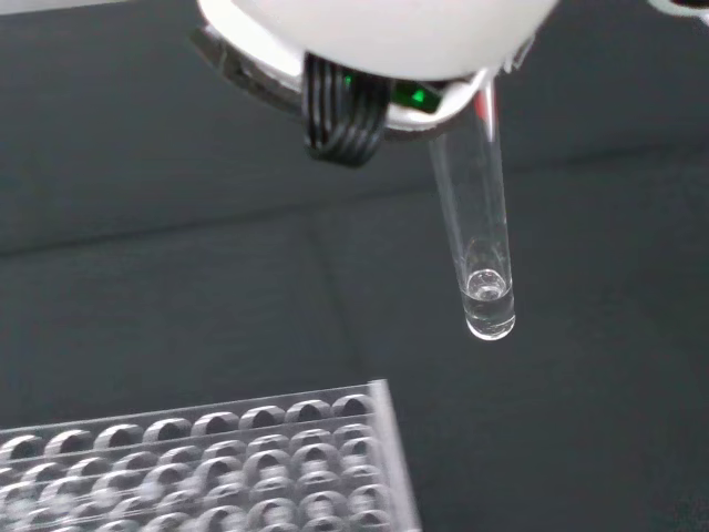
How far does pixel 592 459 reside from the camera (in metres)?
0.418

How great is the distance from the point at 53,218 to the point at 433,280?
0.298 meters

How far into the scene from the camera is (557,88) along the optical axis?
657 mm

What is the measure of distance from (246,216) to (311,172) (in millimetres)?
73

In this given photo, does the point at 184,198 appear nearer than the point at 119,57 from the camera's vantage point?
Yes

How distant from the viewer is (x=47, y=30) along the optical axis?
0.689m

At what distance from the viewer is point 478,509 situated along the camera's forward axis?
39.7 centimetres

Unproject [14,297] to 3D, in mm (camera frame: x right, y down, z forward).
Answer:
(-242, 22, 482)

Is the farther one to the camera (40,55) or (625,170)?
(40,55)

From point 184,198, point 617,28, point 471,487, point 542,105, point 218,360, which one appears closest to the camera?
point 471,487

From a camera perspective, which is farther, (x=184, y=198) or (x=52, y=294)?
(x=184, y=198)

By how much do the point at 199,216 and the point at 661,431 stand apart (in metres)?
0.364

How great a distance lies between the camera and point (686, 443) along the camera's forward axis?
0.427 m

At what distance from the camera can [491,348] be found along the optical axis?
0.466 m

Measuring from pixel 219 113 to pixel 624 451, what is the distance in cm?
43.3

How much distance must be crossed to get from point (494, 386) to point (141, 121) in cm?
38.7

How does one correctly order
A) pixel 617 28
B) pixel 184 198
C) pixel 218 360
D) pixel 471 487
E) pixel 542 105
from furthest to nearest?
1. pixel 617 28
2. pixel 542 105
3. pixel 184 198
4. pixel 218 360
5. pixel 471 487

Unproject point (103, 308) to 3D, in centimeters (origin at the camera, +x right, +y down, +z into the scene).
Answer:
(-17.9, 2.9, 47.9)

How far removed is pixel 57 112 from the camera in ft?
2.001

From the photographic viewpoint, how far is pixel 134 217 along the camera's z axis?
534 mm

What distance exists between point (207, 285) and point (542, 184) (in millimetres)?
288

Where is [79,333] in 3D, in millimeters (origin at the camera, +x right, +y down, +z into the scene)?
(-190, 45, 466)

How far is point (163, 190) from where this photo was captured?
554mm
